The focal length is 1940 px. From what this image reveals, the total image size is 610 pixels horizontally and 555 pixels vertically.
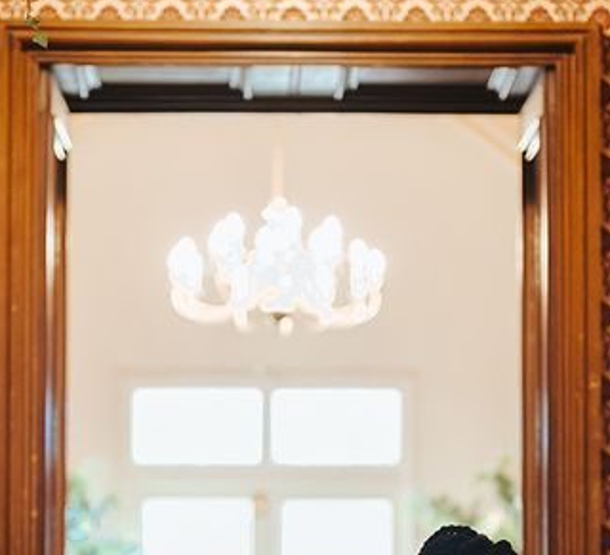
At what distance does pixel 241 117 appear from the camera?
10010 millimetres

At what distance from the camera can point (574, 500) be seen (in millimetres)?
6660

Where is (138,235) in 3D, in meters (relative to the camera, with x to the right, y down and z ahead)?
(-0.87, -0.22, 10.08)

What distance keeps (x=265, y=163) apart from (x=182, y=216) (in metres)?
0.52

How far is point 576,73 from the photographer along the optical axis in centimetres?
683

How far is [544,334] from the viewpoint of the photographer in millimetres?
6804

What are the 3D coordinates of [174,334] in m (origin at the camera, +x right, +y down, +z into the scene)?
(-0.68, 0.30, 10.10)

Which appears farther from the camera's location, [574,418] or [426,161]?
[426,161]

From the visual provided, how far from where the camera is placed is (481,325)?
10.3 m

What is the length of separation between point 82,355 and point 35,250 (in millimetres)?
3369

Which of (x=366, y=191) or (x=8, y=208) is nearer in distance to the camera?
(x=8, y=208)

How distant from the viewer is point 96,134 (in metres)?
10.2

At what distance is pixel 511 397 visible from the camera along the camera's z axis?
33.5 feet

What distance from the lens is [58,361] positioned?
7.05 meters

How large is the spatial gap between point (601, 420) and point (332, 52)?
1.59 m

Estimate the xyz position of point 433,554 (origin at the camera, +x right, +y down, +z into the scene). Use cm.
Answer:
(27, 57, 403)

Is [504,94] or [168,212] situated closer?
[504,94]

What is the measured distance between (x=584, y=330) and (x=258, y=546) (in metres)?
3.79

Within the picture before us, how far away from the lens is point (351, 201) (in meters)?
10.2

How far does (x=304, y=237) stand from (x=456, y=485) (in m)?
1.53

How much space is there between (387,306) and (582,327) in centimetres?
349
